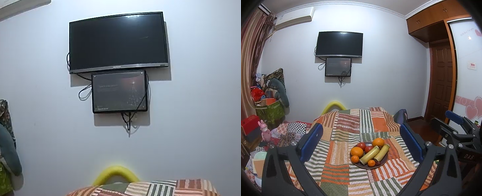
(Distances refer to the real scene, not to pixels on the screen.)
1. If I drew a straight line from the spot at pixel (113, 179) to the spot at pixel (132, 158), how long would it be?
0.22m
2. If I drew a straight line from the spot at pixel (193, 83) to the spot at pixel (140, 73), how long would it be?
0.39m
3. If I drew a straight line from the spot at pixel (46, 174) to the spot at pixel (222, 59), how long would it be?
1.69m
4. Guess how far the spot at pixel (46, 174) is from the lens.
1.57m
